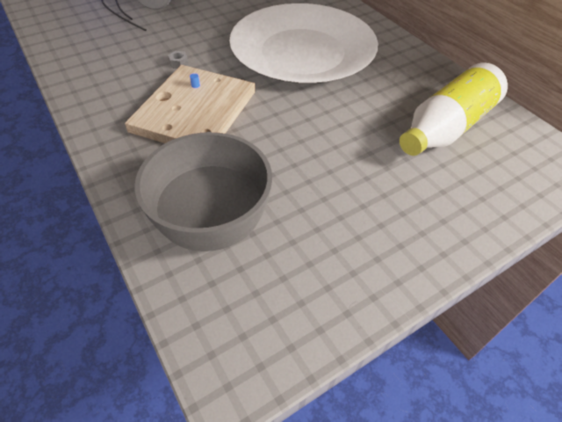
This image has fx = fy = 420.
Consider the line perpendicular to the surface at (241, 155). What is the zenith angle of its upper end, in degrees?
78

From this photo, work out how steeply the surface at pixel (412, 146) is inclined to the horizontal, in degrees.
90

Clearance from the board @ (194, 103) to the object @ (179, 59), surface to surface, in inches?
0.4

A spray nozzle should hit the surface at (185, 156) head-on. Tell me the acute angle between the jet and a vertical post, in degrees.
77

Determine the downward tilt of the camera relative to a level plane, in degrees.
51

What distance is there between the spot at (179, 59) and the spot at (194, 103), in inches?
4.3

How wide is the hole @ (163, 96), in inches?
0.8

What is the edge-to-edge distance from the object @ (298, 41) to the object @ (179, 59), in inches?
2.6

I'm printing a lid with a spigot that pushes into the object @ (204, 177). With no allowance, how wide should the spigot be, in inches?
5.0

